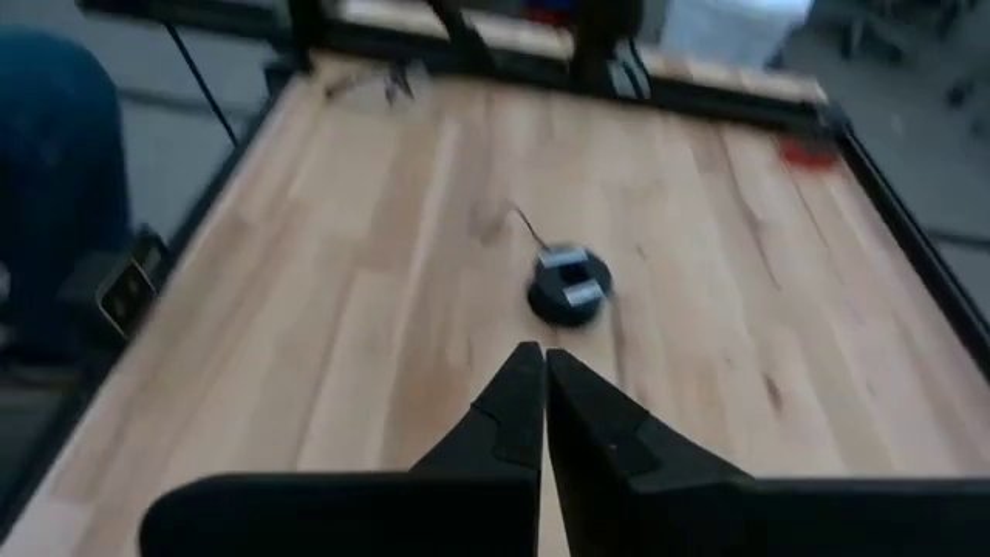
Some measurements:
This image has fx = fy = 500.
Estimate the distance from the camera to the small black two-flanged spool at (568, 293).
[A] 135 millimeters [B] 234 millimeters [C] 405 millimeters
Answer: C
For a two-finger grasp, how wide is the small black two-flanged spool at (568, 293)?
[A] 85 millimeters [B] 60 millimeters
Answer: B
